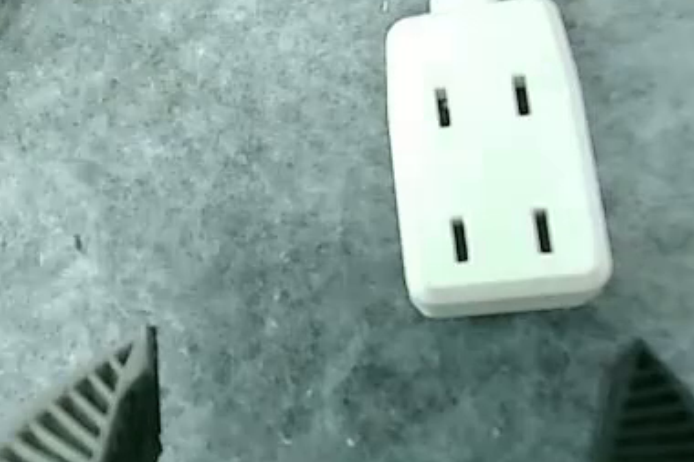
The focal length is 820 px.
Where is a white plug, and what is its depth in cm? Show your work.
Pixel: (501, 218)
Opposite edges: (393, 157), (589, 135)
Span in pixels = √((589 − 393)² + (157 − 135)²) = 197 px
Physical span ≈ 3.0 cm
Depth = focal length × physical span / span in pixels = 820 × 3.0 / 197 = 12.5 cm
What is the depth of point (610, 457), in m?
0.094
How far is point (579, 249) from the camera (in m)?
0.124
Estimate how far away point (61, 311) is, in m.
0.164
